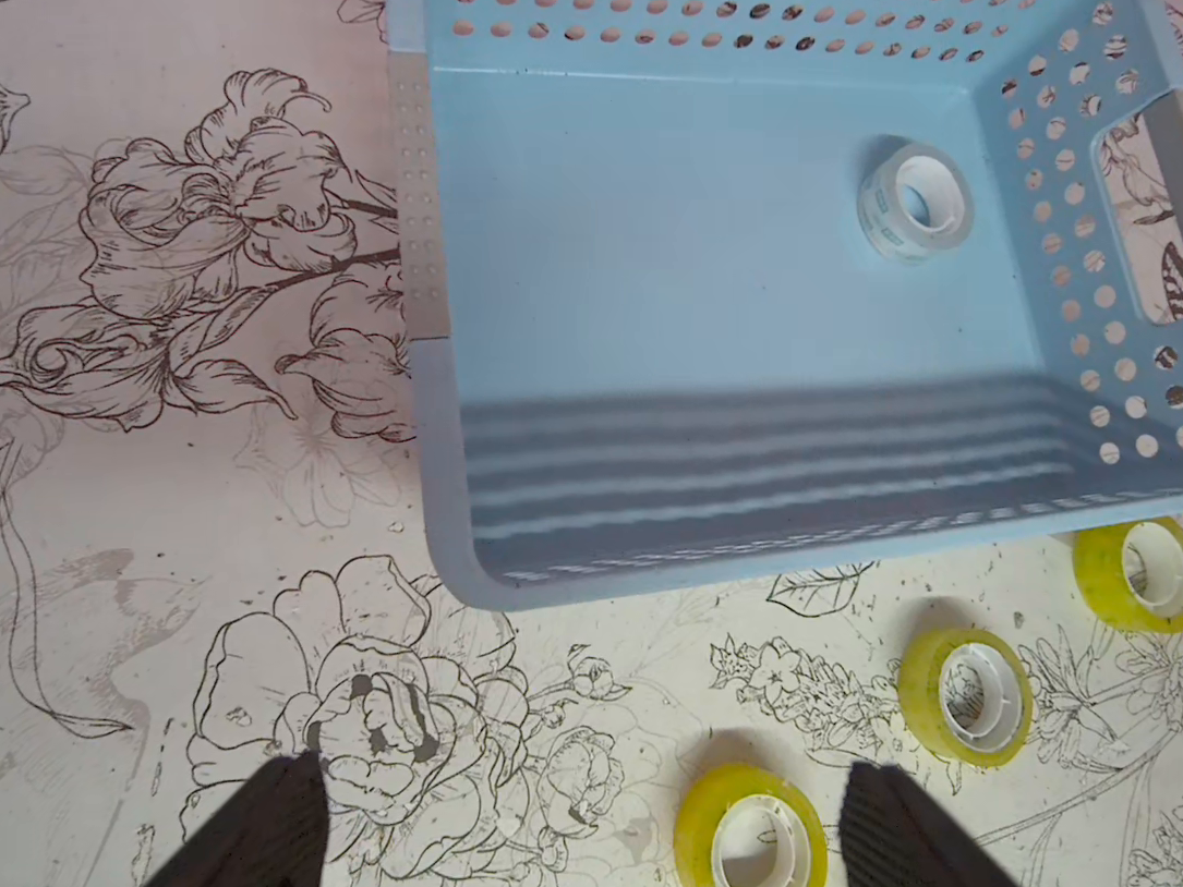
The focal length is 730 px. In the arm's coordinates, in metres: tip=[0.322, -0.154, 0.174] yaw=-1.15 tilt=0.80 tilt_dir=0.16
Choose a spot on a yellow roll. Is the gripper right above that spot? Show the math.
Yellow roll: pixel (750, 842)
Where the gripper would land: (466, 698)
Gap right in the picture ≈ 0.101 m
Gap up in the picture ≈ -0.046 m
Picture right, in the arm's axes = (cos(yaw), sin(yaw)) = (cos(-1.15), sin(-1.15)) = (0.408, -0.913)
Picture up, in the arm's axes = (-sin(yaw), cos(yaw)) = (0.913, 0.408)
Move = gap right · picture right + gap up · picture up = 0.101 · (0.408, -0.913) + (-0.046) · (0.913, 0.408) = (-0.001, -0.111) m
Goal = tip + move = (0.322, -0.154) + (-0.001, -0.111) = (0.321, -0.265) m
Length of the move = √((-0.001)² + (-0.111)²) = 0.111 m
Lined up (within 0.02 m)? 0.111 ≥ 0.02, so no
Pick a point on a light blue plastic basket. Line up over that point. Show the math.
Light blue plastic basket: pixel (707, 397)
Where the gripper would land: (466, 698)
Gap right in the picture ≈ 0.088 m
Gap up in the picture ≈ 0.103 m
Picture right, in the arm's axes = (cos(yaw), sin(yaw)) = (cos(-1.15), sin(-1.15)) = (0.408, -0.913)
Picture up, in the arm's axes = (-sin(yaw), cos(yaw)) = (0.913, 0.408)
Move = gap right · picture right + gap up · picture up = 0.088 · (0.408, -0.913) + 0.103 · (0.913, 0.408) = (0.130, -0.038) m
Goal = tip + move = (0.322, -0.154) + (0.130, -0.038) = (0.452, -0.192) m
Length of the move = √(0.130² + (-0.038)²) = 0.135 m
Lined up before the move (within 0.02 m)? 0.135 ≥ 0.02, so no
